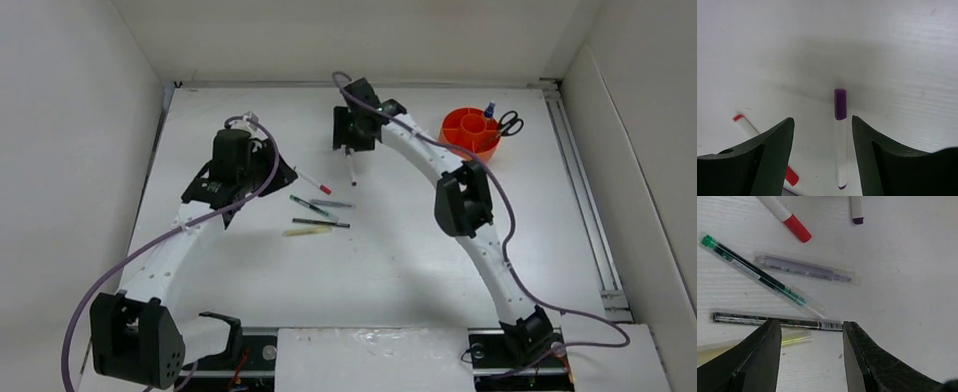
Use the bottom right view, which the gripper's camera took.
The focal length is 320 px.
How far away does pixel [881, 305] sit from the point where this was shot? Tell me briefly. The camera is separated from pixel [881, 305] by 380 mm.
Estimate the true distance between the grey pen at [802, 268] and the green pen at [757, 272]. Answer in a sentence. A string stretched from the grey pen at [802, 268] to the green pen at [757, 272] would measure 46 mm.
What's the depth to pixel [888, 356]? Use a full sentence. The distance from the camera to pixel [888, 356] comes out to 99 mm.
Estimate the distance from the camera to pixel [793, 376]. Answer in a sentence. From where the picture was taken, pixel [793, 376] is about 327 mm away.
